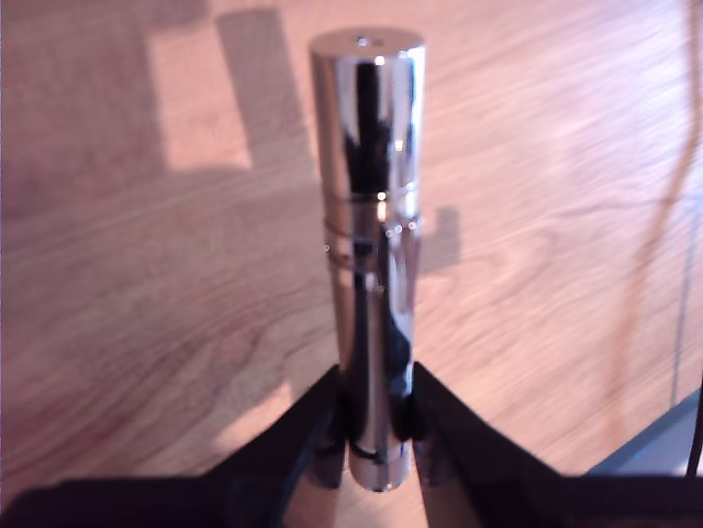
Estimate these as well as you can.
Which is nearer to us in this shot, the point at (481, 446) or the light-brown wood-grain table at pixel (166, 319)? point at (481, 446)
Which is nearer to us in this shot, the point at (604, 411) or the point at (432, 416)? point at (432, 416)
Which is nearer to us in this shot, the point at (164, 107) or the point at (573, 372)? point at (164, 107)
Which is nearer to us in this shot, the point at (684, 305) or the point at (134, 205)? point at (134, 205)
Judging from the image, how far is the point at (604, 411) from the light-brown wood-grain table at pixel (166, 319) in centimetres? 19.3
The point at (481, 446) and the point at (134, 205): distance in centimetres? 10.3
